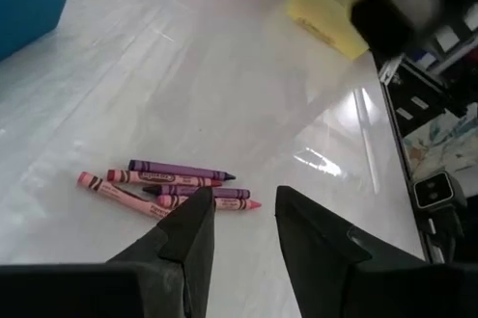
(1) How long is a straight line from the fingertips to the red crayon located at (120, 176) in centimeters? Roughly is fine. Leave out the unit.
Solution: 13
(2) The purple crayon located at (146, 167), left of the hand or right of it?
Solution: left
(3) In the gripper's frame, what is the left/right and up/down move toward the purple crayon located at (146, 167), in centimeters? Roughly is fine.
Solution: left: 6, then down: 4
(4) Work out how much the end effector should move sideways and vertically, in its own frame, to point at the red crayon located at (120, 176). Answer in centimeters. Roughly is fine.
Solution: left: 8, then down: 4
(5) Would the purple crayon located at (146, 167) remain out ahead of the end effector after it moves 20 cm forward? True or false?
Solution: False.
